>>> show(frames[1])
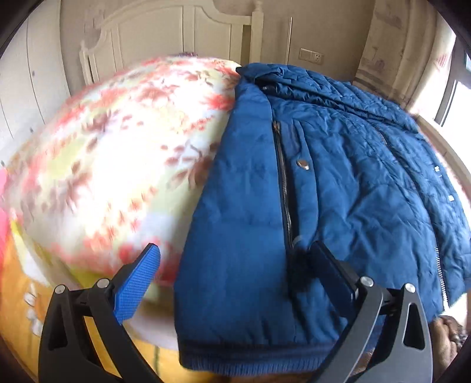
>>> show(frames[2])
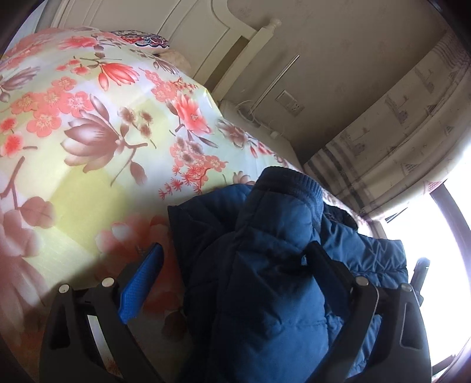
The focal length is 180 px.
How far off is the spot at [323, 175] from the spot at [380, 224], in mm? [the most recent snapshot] 409 mm.
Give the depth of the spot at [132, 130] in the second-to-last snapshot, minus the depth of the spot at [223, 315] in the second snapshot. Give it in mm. 106 mm.
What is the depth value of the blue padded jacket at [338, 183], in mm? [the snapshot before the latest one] 151 mm.
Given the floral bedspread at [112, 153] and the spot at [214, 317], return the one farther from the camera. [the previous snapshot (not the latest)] The floral bedspread at [112, 153].
